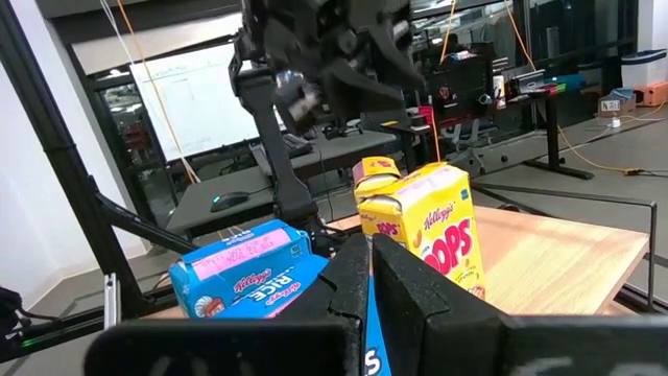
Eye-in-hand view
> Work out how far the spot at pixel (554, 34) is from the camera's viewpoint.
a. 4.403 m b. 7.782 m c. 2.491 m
a
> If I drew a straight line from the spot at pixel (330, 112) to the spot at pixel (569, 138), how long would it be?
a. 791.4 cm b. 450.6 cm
b
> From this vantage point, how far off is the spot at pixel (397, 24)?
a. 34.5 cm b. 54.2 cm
a
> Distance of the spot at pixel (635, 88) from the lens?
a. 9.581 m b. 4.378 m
b
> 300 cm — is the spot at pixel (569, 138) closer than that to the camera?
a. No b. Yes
a
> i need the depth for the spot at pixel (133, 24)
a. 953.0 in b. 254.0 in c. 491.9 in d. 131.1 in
d
